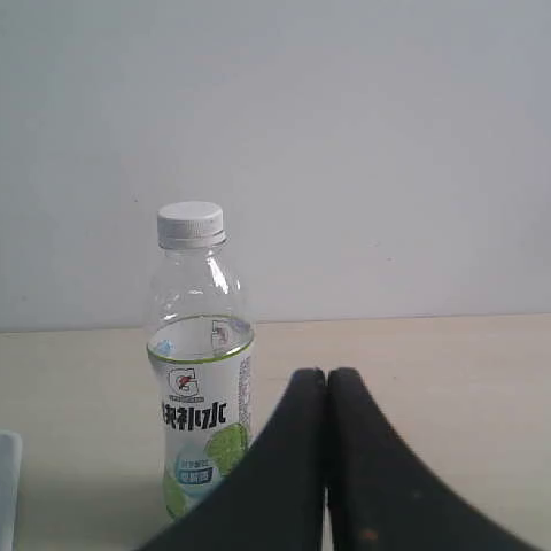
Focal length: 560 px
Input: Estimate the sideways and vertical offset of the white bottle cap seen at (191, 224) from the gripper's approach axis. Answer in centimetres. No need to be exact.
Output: Left by 8 cm, down by 3 cm.
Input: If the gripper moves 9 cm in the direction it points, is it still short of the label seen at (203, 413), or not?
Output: Yes.
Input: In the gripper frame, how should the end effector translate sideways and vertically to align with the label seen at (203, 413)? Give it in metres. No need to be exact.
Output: Left by 0.07 m, down by 0.15 m.
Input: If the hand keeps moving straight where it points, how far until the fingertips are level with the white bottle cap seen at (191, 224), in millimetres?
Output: 226 mm.
